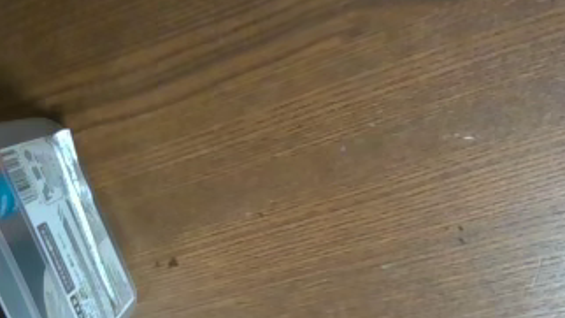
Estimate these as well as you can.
what depth is the surface at 323,287 at
A rough figure will do.
=> around 28cm
Estimate, in the real 3D scene, the distance from the surface at 21,78 to the surface at 341,144. A rough figure will do.
=> around 16cm
Along the viewing direction, how far away is the surface at 248,37? A rough figure will do.
=> around 26cm
